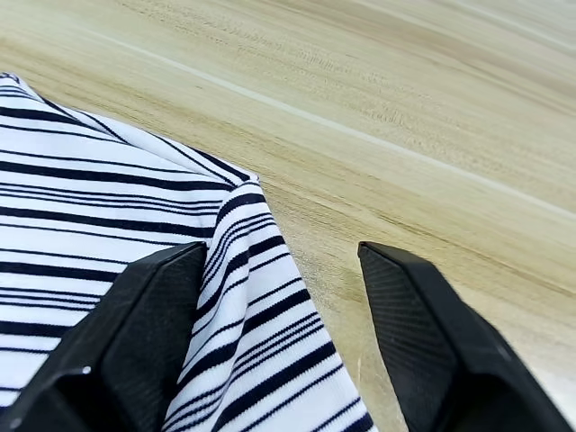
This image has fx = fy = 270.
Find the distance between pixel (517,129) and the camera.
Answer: Approx. 16.9 cm
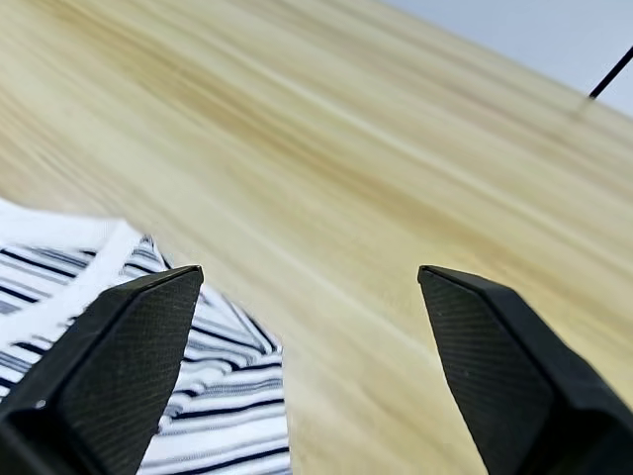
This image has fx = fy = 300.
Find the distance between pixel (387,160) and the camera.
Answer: Approx. 28.9 cm
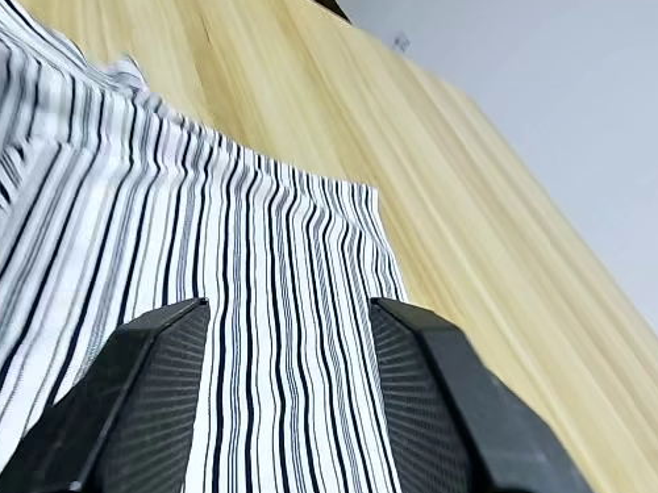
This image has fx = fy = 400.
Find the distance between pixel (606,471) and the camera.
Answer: Approx. 36.0 cm
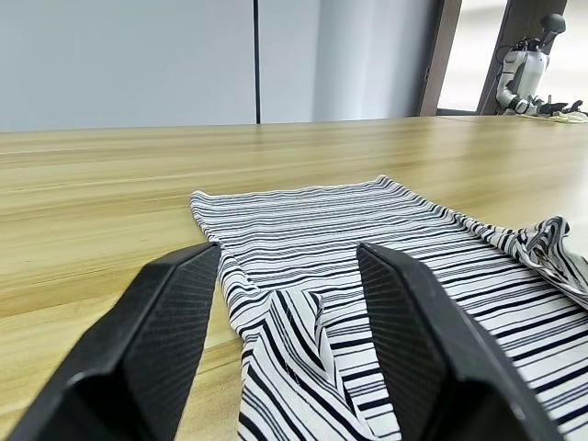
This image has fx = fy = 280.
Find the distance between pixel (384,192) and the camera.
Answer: Approx. 40.3 cm
